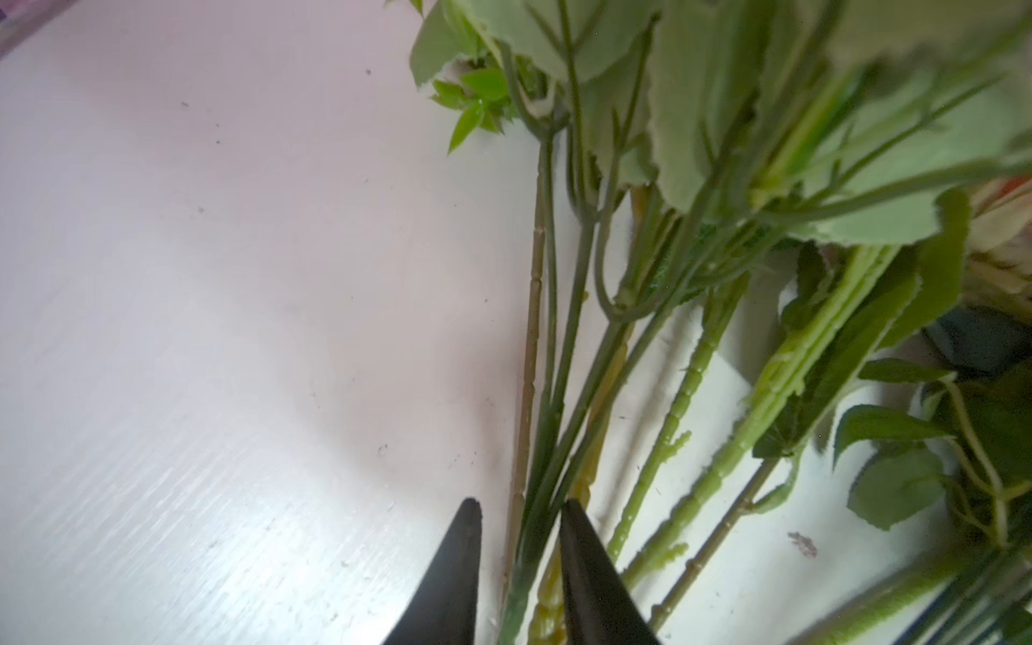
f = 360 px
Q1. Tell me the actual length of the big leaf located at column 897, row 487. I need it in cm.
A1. Approx. 4.8 cm.

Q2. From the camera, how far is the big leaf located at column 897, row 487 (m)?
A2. Approx. 0.160 m.

